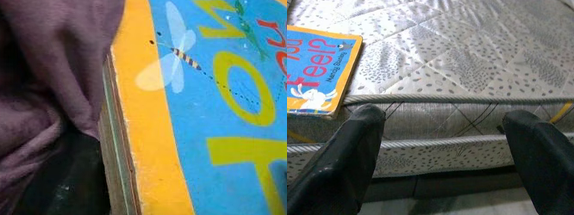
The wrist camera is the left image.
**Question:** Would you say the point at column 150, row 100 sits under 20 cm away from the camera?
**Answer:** yes

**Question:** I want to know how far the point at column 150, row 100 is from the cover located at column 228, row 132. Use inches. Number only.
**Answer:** 1.1

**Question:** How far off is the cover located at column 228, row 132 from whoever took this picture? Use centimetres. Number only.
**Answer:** 10.7

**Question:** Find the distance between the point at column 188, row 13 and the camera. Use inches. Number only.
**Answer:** 5.1

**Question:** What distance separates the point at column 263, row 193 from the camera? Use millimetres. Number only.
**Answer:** 102

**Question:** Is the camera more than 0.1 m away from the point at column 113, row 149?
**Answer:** no

